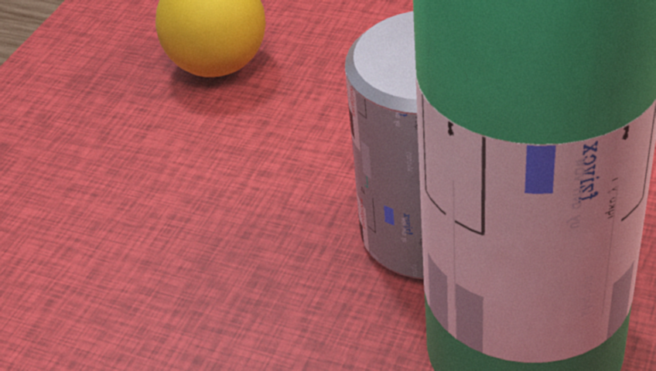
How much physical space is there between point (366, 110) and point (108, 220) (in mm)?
177

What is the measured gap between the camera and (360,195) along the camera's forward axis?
1.757ft

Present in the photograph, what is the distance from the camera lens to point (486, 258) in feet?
1.39

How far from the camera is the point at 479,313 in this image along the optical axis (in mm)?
445

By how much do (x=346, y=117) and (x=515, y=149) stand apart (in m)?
0.27

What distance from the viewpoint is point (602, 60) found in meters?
0.36

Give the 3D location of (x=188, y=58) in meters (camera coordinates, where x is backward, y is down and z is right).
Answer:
(-0.647, -0.072, -0.079)

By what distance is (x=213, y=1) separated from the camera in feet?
2.08

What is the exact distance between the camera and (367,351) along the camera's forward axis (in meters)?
0.52

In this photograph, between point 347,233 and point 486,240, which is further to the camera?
point 347,233

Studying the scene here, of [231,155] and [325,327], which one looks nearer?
[325,327]

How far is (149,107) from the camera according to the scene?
66.4 cm

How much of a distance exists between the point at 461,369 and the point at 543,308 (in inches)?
2.39

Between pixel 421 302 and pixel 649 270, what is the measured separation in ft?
0.36

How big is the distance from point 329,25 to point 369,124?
23.1 centimetres

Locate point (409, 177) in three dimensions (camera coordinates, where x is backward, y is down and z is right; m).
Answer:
(-0.498, -0.004, 0.036)

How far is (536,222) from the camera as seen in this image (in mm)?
402

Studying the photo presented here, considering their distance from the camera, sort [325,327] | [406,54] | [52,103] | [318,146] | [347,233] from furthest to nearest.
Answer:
[52,103] → [318,146] → [347,233] → [325,327] → [406,54]

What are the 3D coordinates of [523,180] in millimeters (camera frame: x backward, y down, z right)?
(-390, -2, 67)

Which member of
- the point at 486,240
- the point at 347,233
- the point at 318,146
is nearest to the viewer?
the point at 486,240

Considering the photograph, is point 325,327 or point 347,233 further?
point 347,233

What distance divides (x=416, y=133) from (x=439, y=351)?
3.71 inches

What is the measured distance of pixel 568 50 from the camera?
351 millimetres
